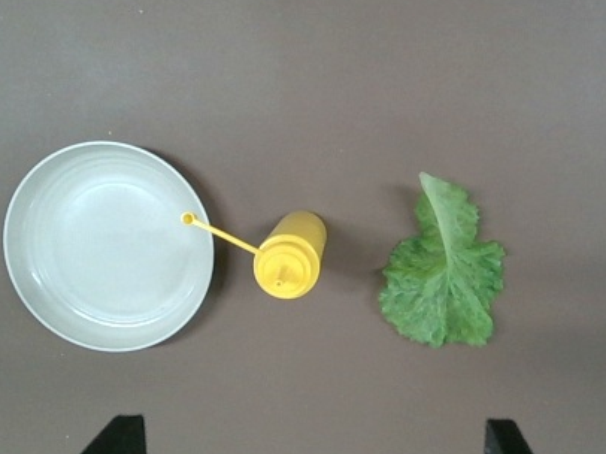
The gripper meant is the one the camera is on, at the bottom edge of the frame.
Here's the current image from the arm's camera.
1. Still short of the lettuce leaf after the jaws advance 65 cm straight ahead?
No
2. Does the lettuce leaf lie on the left-hand or right-hand side of the gripper?
Right
